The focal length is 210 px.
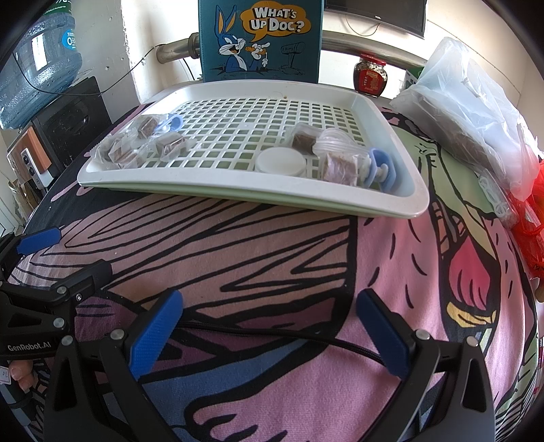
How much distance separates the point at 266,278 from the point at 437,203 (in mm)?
185

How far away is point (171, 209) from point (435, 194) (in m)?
0.26

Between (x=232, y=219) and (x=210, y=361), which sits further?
(x=232, y=219)

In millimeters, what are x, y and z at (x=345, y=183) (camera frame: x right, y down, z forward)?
(53, -32, 136)

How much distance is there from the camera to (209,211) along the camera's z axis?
153mm

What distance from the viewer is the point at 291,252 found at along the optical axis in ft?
0.43

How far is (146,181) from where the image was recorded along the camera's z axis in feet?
0.39

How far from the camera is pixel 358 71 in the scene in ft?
1.12

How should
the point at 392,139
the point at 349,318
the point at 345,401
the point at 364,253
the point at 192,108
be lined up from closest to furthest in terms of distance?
the point at 345,401, the point at 349,318, the point at 364,253, the point at 392,139, the point at 192,108

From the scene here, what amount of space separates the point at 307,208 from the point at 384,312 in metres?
0.09

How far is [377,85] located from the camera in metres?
0.35

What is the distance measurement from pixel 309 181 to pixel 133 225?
0.460ft

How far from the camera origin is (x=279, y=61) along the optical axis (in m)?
0.33

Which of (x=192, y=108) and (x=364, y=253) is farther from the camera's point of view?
(x=192, y=108)

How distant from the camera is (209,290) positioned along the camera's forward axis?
11.7 centimetres

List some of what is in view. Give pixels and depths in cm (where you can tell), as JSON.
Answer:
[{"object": "white round lid", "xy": [281, 162], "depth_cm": 14.9}, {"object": "clear plastic bag", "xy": [476, 112]}, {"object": "black cable", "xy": [272, 333]}, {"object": "blue clip", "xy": [383, 168], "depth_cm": 14.1}, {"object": "jar", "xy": [369, 77], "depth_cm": 33.5}, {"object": "white slotted tray", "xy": [408, 201], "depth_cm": 11.2}]

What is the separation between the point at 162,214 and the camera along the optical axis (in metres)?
0.15

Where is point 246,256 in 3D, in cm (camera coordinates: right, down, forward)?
(-1.4, 1.7, 13.0)
